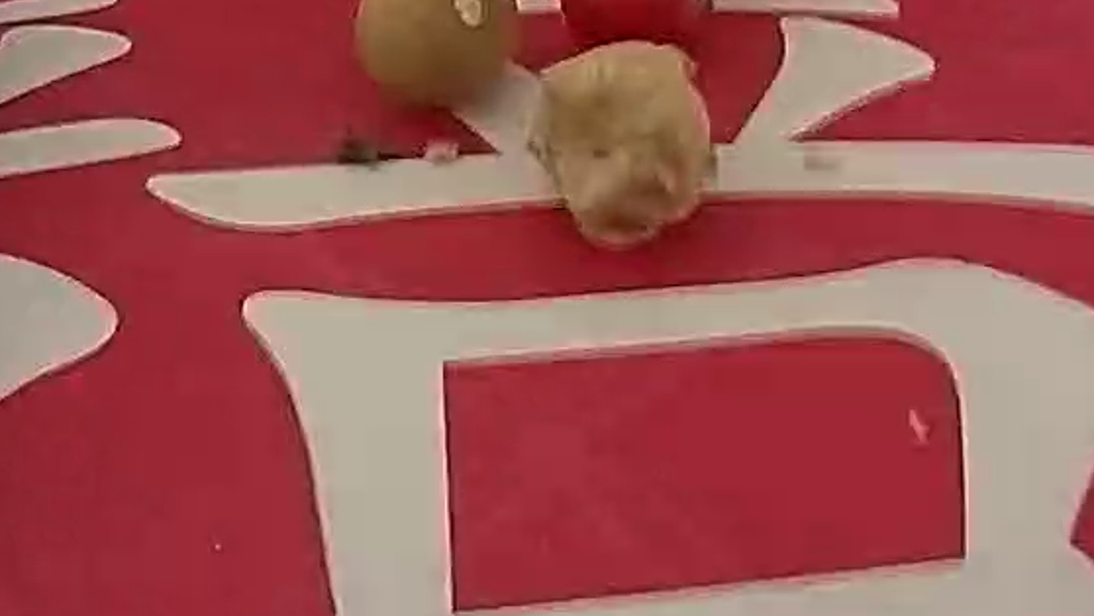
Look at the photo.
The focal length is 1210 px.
direction to move the kiwi to reach the walnut, left or right: right
Along the image's vertical axis, the kiwi is displaced from the walnut in this direction: up.
